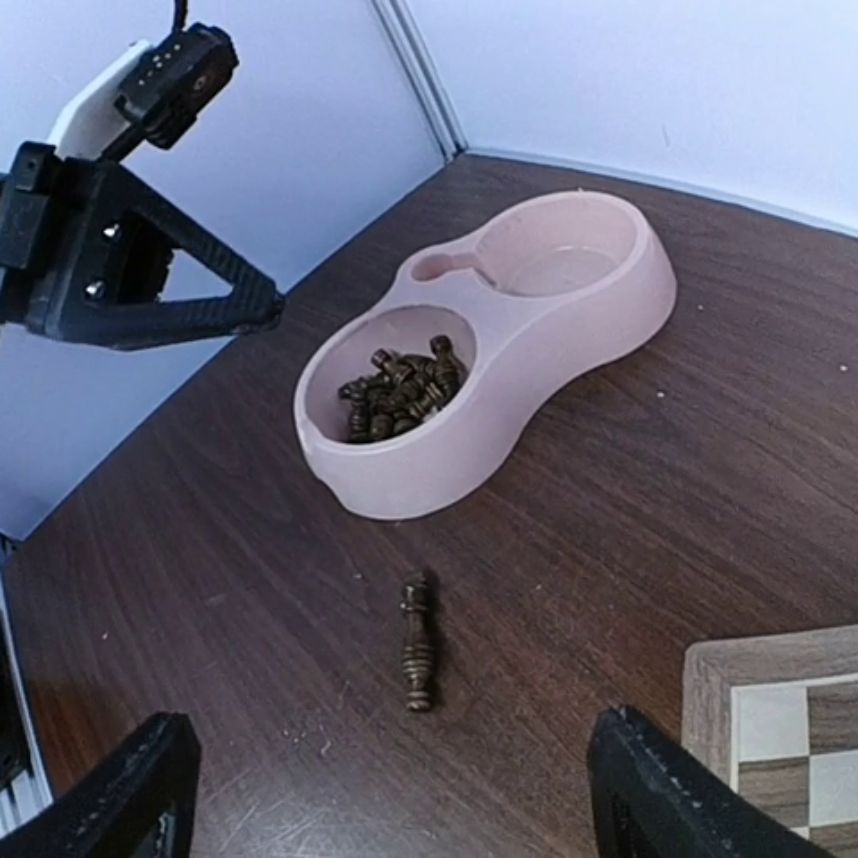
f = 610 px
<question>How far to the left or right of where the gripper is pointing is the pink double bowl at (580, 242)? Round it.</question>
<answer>Roughly 15 centimetres to the right for the pink double bowl.</answer>
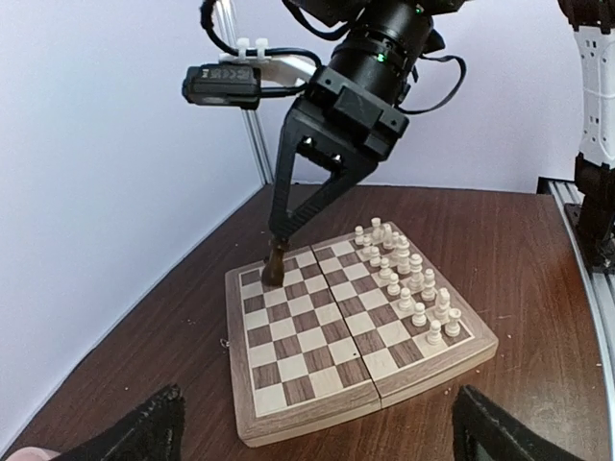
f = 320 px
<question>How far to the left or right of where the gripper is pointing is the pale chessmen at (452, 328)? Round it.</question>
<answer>Roughly 14 centimetres to the right for the pale chessmen at (452, 328).</answer>
